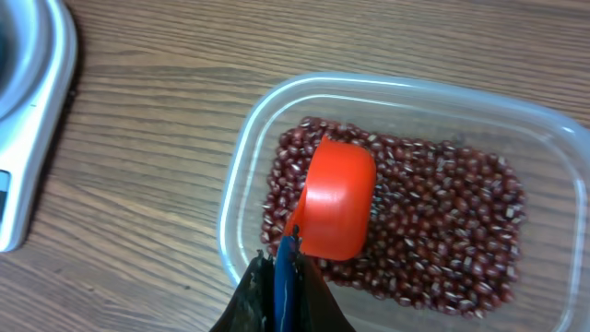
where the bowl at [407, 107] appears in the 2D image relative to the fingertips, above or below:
above
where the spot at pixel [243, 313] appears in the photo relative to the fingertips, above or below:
below
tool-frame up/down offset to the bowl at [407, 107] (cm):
up: 3.8
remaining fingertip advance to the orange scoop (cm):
4.2
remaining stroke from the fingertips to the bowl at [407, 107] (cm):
6.6
